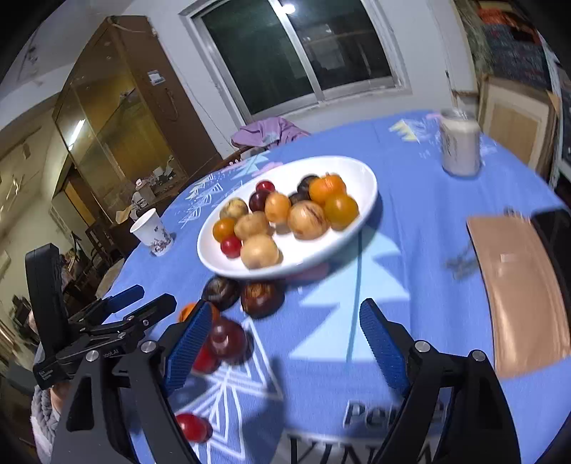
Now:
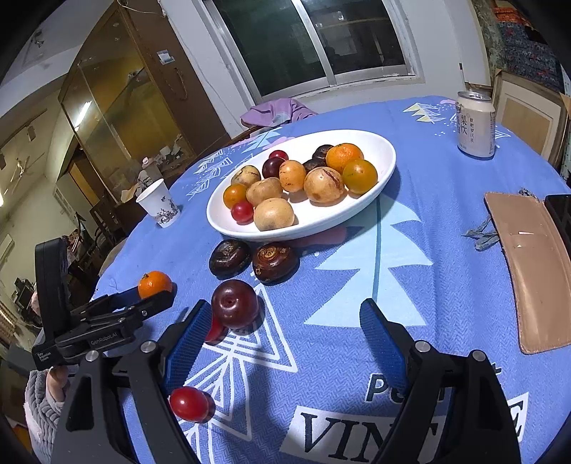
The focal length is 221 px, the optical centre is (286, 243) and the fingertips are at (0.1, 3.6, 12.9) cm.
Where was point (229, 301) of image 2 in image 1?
[220, 338]
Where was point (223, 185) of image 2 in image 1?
[213, 218]
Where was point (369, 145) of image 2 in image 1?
[351, 174]
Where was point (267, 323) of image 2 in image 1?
[255, 355]
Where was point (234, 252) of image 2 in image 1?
[224, 288]
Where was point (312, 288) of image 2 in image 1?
[296, 323]
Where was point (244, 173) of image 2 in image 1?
[232, 207]
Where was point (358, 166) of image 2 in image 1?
[339, 200]
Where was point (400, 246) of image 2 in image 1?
[379, 279]
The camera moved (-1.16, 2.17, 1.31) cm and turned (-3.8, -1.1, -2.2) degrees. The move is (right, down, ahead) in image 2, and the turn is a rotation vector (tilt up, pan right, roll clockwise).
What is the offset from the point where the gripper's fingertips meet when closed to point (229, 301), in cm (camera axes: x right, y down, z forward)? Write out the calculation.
Match in image 1: (220, 338)
Lens distortion: too large to triangulate
Depth ~ 16.0 cm
Right of the camera ~ -4.4 cm
Down from the camera ~ 4.4 cm
From the fingertips = (right, down, depth) - fingertips = (-4.4, 4.4, 16.0) - (0.1, 3.6, 12.9) = (-4.5, 0.8, 3.1) cm
Between the fingers? no
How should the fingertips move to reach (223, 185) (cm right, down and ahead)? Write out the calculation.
Match in image 1: (213, 218)
Lens distortion: too large to triangulate
Depth ~ 33.0 cm
Right of the camera ~ -9.9 cm
Down from the camera ~ -9.2 cm
From the fingertips = (right, down, depth) - fingertips = (-9.9, -9.2, 33.0) - (0.1, 3.6, 12.9) = (-10.0, -12.8, 20.1) cm
Between the fingers? no
